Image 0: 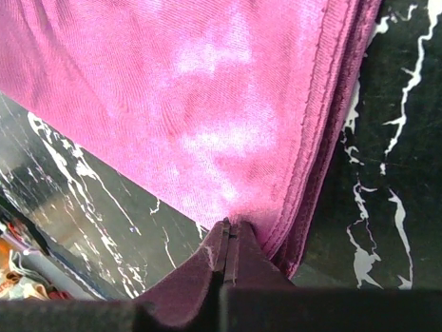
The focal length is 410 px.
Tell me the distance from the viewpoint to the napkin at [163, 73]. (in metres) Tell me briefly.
About 0.123 metres from the camera.

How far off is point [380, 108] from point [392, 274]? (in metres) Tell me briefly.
Somewhere around 0.053 metres.

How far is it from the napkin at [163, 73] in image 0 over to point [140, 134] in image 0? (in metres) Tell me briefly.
About 0.036 metres.

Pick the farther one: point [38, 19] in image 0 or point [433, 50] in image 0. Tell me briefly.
point [38, 19] in image 0

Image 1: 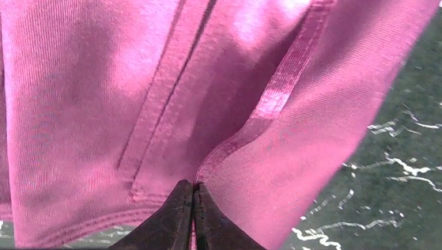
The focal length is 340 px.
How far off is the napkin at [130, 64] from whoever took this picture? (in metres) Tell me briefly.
Maybe 0.124 metres.

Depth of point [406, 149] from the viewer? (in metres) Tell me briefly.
Maybe 0.189 metres.

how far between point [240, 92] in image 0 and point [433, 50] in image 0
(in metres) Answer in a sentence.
I'd say 0.049 metres.

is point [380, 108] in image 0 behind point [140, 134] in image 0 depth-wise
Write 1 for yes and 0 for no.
0

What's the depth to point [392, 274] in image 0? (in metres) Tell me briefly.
Looks like 0.110 metres.

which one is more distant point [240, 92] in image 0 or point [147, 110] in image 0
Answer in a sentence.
That's point [147, 110] in image 0.

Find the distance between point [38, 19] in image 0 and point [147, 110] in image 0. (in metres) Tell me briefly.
roughly 0.056 metres

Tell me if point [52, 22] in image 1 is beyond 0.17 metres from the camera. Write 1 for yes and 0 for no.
0

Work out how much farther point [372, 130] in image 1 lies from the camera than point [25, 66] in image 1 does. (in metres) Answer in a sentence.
The gap is 0.066 metres.

